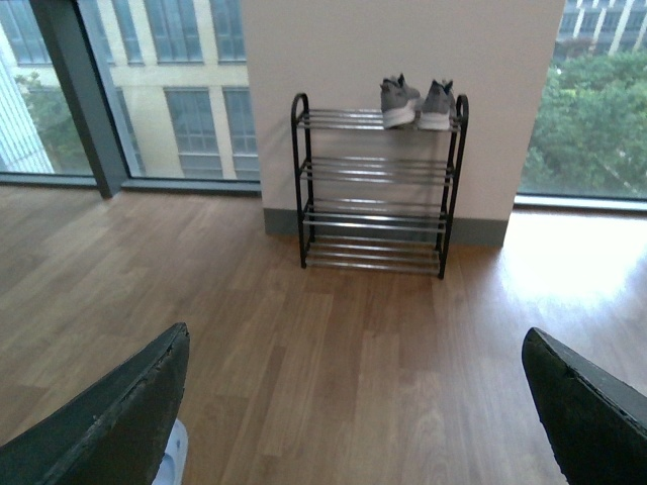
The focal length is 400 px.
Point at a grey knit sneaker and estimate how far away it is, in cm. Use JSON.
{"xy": [398, 113], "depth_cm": 105.5}
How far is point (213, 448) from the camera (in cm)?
83.1
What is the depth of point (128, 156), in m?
1.90
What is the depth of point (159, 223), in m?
1.62
